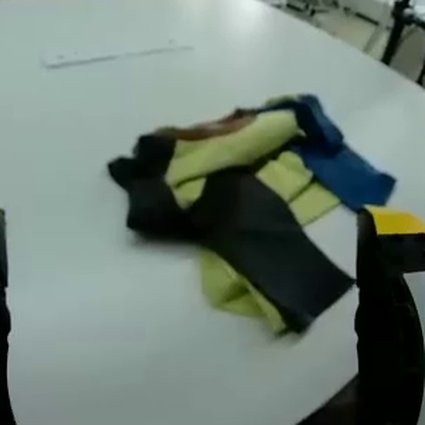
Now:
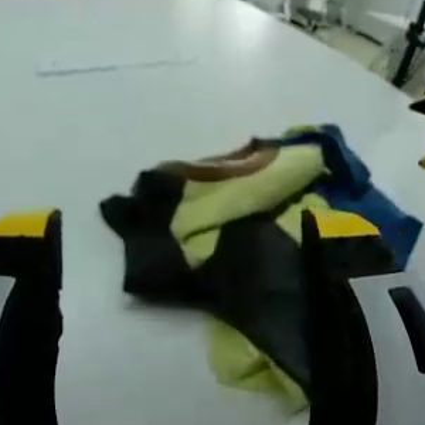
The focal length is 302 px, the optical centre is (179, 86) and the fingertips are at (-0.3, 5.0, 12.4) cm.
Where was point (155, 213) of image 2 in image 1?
[152, 168]
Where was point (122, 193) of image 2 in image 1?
[125, 155]
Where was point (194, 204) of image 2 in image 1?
[183, 159]
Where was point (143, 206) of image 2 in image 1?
[142, 163]
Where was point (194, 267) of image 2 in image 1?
[184, 207]
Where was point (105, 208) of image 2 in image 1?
[112, 168]
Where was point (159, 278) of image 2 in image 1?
[155, 218]
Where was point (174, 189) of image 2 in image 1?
[168, 148]
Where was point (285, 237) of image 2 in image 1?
[265, 189]
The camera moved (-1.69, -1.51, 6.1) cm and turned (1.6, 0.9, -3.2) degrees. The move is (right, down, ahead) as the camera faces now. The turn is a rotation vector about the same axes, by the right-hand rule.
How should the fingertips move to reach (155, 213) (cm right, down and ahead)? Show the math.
Same point in image 1: (152, 168)
Lens distortion: too large to triangulate
Depth ~ 22.5 cm
Right of the camera ~ -1.9 cm
Down from the camera ~ 10.1 cm
From the fingertips = (right, down, depth) - fingertips = (-1.9, 10.1, 22.5) - (-0.3, 5.0, 12.4) = (-1.6, 5.1, 10.1) cm
Between the fingers? no
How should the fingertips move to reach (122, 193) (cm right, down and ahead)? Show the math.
Same point in image 1: (125, 155)
Lens distortion: too large to triangulate
Depth ~ 26.0 cm
Right of the camera ~ -5.2 cm
Down from the camera ~ 9.7 cm
From the fingertips = (right, down, depth) - fingertips = (-5.2, 9.7, 26.0) - (-0.3, 5.0, 12.4) = (-4.9, 4.7, 13.6) cm
Between the fingers? no
